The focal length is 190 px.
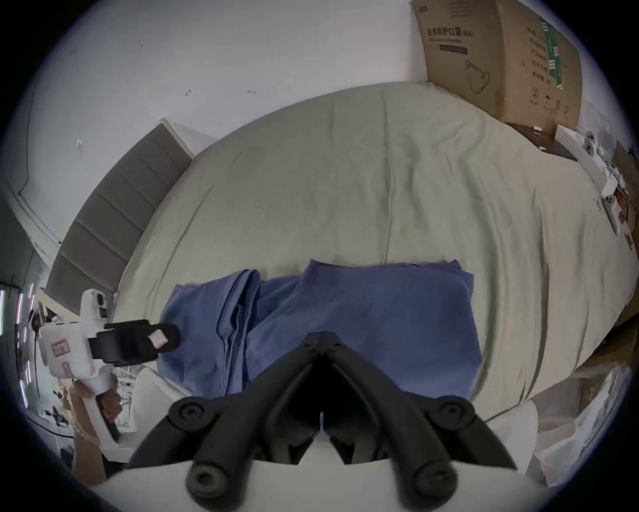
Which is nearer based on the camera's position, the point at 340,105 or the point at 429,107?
the point at 429,107

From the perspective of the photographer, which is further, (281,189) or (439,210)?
(281,189)

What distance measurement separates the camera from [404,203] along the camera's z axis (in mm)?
236

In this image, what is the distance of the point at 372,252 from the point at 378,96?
2.193 ft

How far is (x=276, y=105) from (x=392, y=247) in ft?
3.391

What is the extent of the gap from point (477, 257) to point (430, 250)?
0.196 feet

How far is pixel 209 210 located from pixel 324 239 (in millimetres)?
339

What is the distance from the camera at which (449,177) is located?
233 millimetres

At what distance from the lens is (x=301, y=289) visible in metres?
0.206

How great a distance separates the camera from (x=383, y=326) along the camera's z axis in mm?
158

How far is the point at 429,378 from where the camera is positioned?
12.4 centimetres

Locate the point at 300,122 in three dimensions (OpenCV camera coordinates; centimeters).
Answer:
(-6.5, -45.3, 53.8)

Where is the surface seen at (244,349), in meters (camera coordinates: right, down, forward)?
(-0.092, 0.114, 0.202)

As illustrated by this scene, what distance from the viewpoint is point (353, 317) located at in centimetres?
17.0

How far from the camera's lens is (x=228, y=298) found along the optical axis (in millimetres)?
237

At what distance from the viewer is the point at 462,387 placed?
10.8 cm

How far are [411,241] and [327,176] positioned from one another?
0.194m

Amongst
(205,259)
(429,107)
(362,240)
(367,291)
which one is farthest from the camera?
(429,107)

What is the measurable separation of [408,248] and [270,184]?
299 mm

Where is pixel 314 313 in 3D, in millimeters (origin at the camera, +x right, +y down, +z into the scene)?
(-5, 57, 185)

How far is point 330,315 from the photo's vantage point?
0.178m

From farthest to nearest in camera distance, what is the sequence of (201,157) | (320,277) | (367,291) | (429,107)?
(201,157) → (429,107) → (320,277) → (367,291)

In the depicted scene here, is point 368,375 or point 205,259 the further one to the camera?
point 205,259
